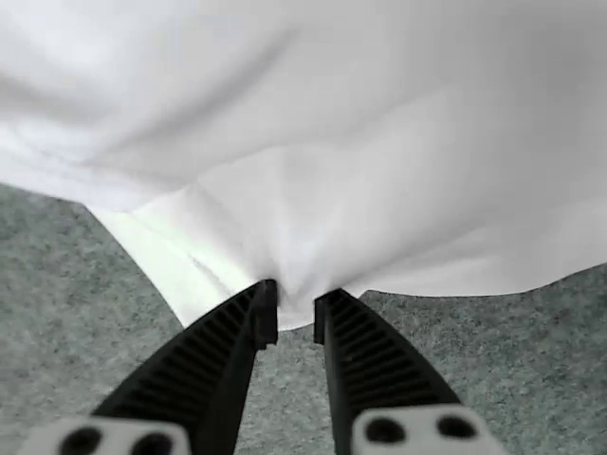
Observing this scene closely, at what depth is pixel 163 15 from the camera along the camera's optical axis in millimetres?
104

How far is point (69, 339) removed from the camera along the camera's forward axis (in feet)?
0.473

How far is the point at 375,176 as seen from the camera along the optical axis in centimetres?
12.4

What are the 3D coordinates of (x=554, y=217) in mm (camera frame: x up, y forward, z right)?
(2, 132, 80)

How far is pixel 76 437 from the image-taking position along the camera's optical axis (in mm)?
71

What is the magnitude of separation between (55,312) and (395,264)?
0.358 ft

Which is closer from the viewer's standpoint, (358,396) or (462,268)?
(358,396)

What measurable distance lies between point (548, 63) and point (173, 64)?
0.099 meters

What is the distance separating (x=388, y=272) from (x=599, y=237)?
67 millimetres

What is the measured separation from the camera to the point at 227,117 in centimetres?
11.5

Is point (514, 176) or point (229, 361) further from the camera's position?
point (514, 176)

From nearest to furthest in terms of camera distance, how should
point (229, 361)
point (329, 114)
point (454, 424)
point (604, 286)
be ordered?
point (454, 424) → point (229, 361) → point (329, 114) → point (604, 286)

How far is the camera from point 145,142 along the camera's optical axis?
0.375ft

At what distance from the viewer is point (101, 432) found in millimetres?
72

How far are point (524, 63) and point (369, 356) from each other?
88 mm

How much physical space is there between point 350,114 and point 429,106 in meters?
0.021

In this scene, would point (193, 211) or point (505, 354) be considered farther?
point (505, 354)

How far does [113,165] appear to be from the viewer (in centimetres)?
11.6

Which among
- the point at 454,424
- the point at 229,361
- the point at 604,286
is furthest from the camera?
the point at 604,286

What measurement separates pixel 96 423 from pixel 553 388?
0.563 feet

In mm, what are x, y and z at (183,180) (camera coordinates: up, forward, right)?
(12, 121, -31)

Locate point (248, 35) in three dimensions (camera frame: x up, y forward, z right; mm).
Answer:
(46, 107, -11)

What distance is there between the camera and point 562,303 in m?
0.152
